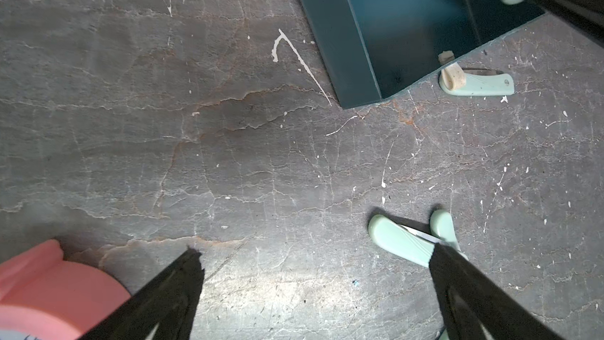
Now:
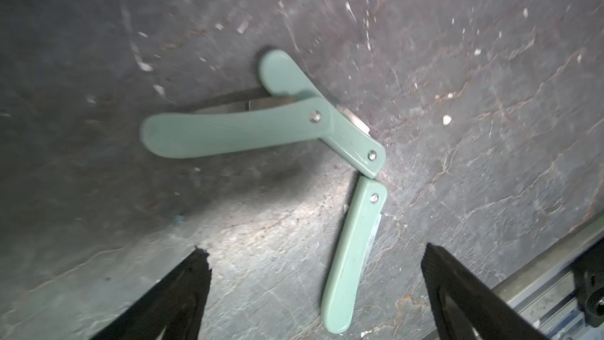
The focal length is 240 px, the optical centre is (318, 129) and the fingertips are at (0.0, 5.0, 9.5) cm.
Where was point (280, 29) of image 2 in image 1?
[447, 198]
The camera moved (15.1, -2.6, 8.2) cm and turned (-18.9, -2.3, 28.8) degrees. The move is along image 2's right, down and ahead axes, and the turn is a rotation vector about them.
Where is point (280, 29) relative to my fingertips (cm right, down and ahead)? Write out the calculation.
Same point in image 1: (447, 198)
Lens distortion: small
With the camera's turn undone = (447, 198) rotated by (18.9, 2.3, -28.8) degrees = (458, 46)
Shift in x = 458 − 280 = 178 px
Pixels from centre = 458 − 318 = 140 px
Depth = (focal length × move right − pixels from centre × move ahead) / shift = (240 × 15.1 − 140 × 8.2) / 178 = (3624 − 1148) / 178 = 2476 / 178 = 13.9 cm
Right of the camera ≈ -2.2 cm
Down from the camera ≈ -5.4 cm
From the fingertips = (right, down, depth) − fingertips = (-2.2, -5.4, 13.9) − (0.0, 5.0, 9.5) = (-2.2, -10.4, 4.4) cm
Between the fingers? no
